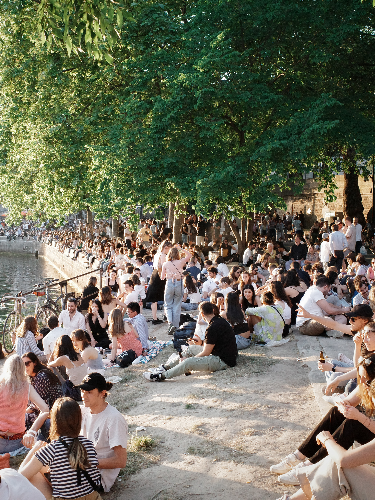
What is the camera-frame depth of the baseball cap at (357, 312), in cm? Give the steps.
Edges: (345, 313), (373, 314)
Physical size across the view ≈ 26.9 cm
Size in the image = √((373 − 345)² + (314 − 313)²) = 28 px
Focal length ≈ 610 px
Depth = focal length × physical size / size in the image = 610 × 26.9 / 28 = 586.0 cm
